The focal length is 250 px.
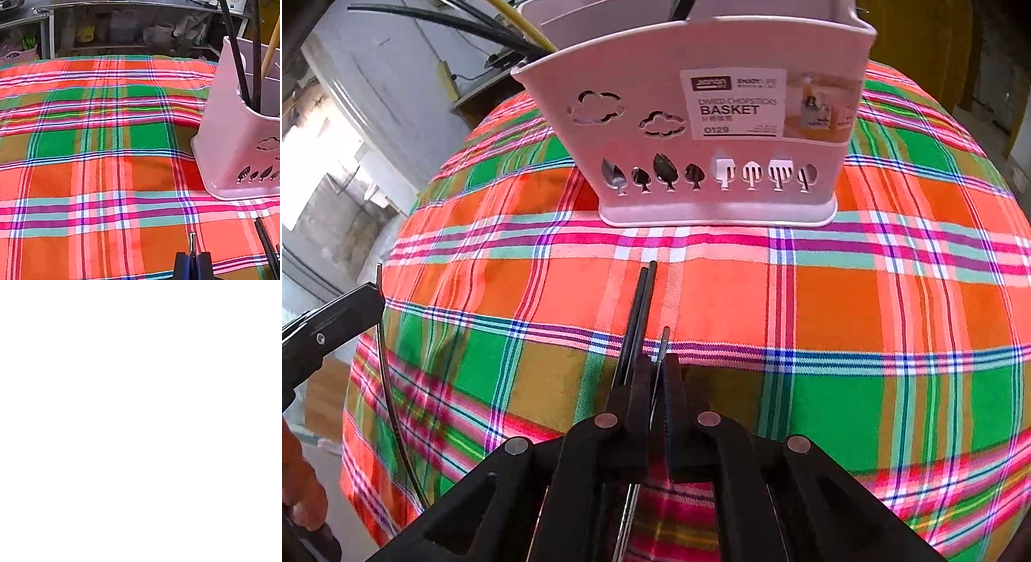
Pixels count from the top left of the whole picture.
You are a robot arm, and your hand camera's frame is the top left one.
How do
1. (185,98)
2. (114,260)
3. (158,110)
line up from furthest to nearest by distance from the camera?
1. (185,98)
2. (158,110)
3. (114,260)

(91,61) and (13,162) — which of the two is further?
(91,61)

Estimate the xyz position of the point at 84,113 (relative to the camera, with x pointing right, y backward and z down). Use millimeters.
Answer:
(-74, -319, -36)

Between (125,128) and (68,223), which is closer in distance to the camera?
(68,223)

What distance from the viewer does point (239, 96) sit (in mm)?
186

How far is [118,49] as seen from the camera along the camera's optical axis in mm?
1501

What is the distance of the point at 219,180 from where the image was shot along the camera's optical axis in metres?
0.234

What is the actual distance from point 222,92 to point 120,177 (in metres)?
0.129

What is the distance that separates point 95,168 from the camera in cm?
25.3

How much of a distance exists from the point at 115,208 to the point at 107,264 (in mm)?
55

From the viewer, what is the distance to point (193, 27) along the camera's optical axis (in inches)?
58.98

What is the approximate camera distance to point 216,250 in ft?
0.638

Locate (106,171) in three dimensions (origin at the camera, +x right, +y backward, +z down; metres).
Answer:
(-0.034, -0.251, 0.031)

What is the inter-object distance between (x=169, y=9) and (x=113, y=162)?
1.453m

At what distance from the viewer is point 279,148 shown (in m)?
0.199

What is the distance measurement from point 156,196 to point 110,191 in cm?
4.5

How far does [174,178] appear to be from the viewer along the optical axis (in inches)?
9.96
